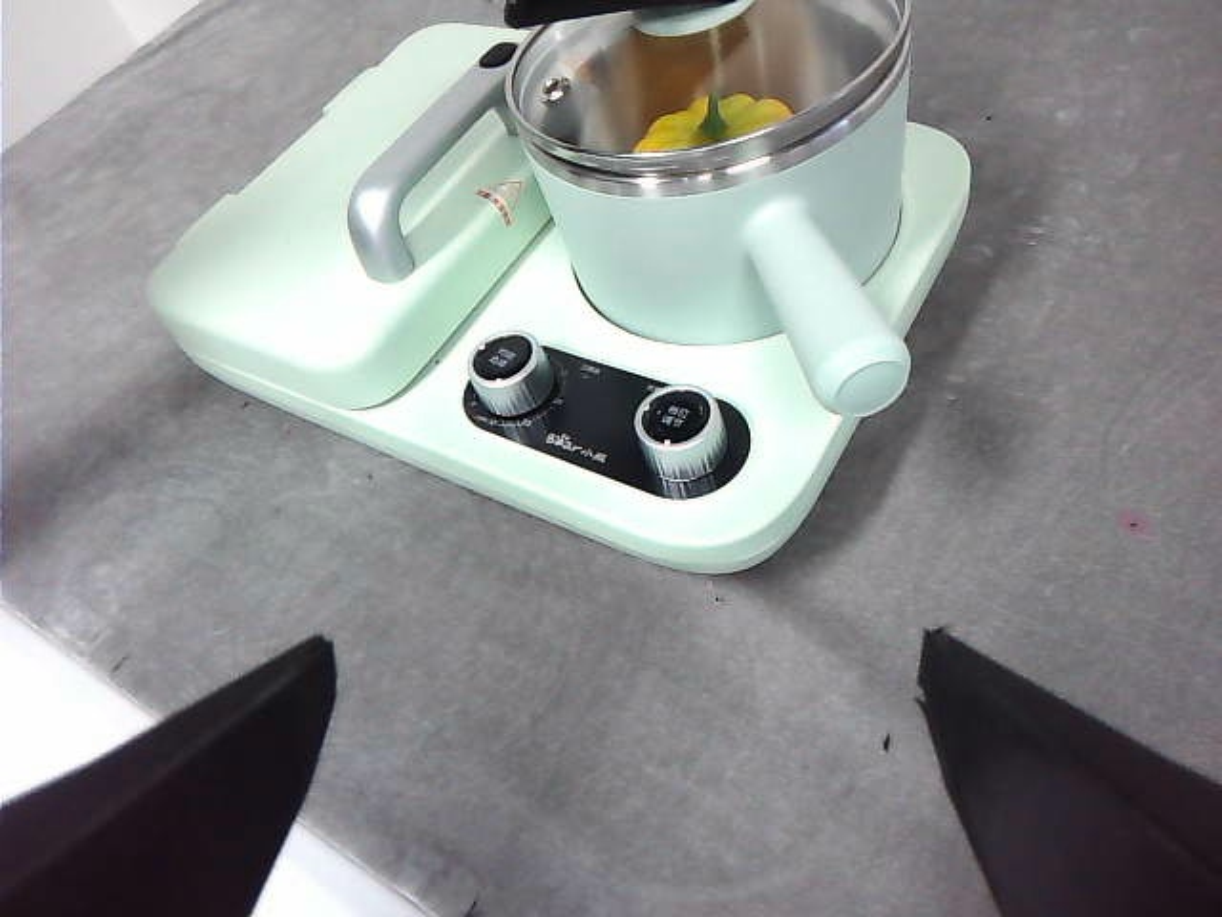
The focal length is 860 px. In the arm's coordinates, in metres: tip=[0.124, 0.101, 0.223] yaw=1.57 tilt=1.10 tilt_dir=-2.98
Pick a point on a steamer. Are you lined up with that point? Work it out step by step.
Steamer: at (705, 237)
Where the gripper would land if lowered straight down: below the picture
Offset right in the picture ~ 0.004 m
Offset up in the picture ~ 0.212 m
Picture right, in the arm's axes = (cos(yaw), sin(yaw)) = (cos(1.57), sin(1.57)) = (0.001, 1.000)
Picture up, in the arm's axes = (-sin(yaw), cos(yaw)) = (-1.000, 0.001)
Move = offset right * picture right + offset up * picture up = 0.004 * (0.001, 1.000) + 0.212 * (-1.000, 0.001) = (-0.212, 0.004) m
Target = tip + move = (0.124, 0.101) + (-0.212, 0.004) = (-0.088, 0.105) m
Length of the move = sqrt((-0.212)**2 + 0.004**2) = 0.212 m
Lined up (within 0.02 m)? 0.212 >= 0.02, so no
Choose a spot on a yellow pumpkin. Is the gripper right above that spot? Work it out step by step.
Yellow pumpkin: at (709, 125)
Where the gripper would land if lowered straight down: below the picture
Offset right in the picture ~ 0.011 m
Offset up in the picture ~ 0.276 m
Picture right, in the arm's axes = (cos(yaw), sin(yaw)) = (cos(1.57), sin(1.57)) = (0.001, 1.000)
Picture up, in the arm's axes = (-sin(yaw), cos(yaw)) = (-1.000, 0.001)
Move = offset right * picture right + offset up * picture up = 0.011 * (0.001, 1.000) + 0.276 * (-1.000, 0.001) = (-0.276, 0.011) m
Target = tip + move = (0.124, 0.101) + (-0.276, 0.011) = (-0.152, 0.112) m
Length of the move = sqrt((-0.276)**2 + 0.011**2) = 0.276 m
Lined up (within 0.02 m)? 0.276 >= 0.02, so no
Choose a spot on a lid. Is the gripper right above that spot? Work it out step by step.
Lid: at (575, 79)
Where the gripper would land if lowered straight down: below the picture
Offset right in the picture ~ -0.042 m
Offset up in the picture ~ 0.307 m
Picture right, in the arm's axes = (cos(yaw), sin(yaw)) = (cos(1.57), sin(1.57)) = (0.001, 1.000)
Picture up, in the arm's axes = (-sin(yaw), cos(yaw)) = (-1.000, 0.001)
Move = offset right * picture right + offset up * picture up = -0.042 * (0.001, 1.000) + 0.307 * (-1.000, 0.001) = (-0.307, -0.042) m
Target = tip + move = (0.124, 0.101) + (-0.307, -0.042) = (-0.183, 0.059) m
Length of the move = sqrt((-0.307)**2 + (-0.042)**2) = 0.310 m
Lined up (within 0.02 m)? 0.310 >= 0.02, so no
